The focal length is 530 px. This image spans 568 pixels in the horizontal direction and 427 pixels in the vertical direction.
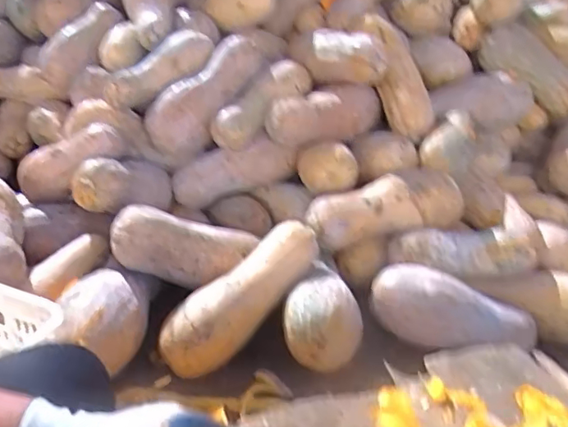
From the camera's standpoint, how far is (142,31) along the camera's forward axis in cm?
141.6

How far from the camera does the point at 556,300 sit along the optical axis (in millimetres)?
1176

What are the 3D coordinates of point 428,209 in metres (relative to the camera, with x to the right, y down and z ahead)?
(0.357, -0.009, 1.312)

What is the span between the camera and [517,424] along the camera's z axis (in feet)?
2.079

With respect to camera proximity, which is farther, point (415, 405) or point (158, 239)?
point (158, 239)

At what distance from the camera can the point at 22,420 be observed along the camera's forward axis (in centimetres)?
34.0

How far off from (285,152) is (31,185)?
0.662 meters

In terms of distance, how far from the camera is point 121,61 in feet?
4.603

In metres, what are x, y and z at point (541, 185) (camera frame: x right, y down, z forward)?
(0.814, -0.090, 1.685)

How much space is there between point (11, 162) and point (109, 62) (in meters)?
0.441

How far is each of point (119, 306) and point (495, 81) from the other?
1.350 meters

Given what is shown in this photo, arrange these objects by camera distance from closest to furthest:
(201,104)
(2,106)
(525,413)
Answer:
1. (525,413)
2. (201,104)
3. (2,106)

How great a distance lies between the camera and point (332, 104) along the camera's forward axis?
1412 mm

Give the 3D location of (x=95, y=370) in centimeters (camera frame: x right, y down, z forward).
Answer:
(-17.1, 14.2, 48.2)

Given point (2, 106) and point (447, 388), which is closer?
point (447, 388)

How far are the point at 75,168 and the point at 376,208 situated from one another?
0.705m

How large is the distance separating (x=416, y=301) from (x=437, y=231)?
20.5 cm

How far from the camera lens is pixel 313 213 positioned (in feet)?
4.085

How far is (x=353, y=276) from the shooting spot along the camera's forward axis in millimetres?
1334

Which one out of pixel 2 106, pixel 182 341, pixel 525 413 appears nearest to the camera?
pixel 525 413

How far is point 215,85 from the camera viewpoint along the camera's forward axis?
137.7 centimetres

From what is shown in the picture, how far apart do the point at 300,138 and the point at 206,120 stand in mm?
247
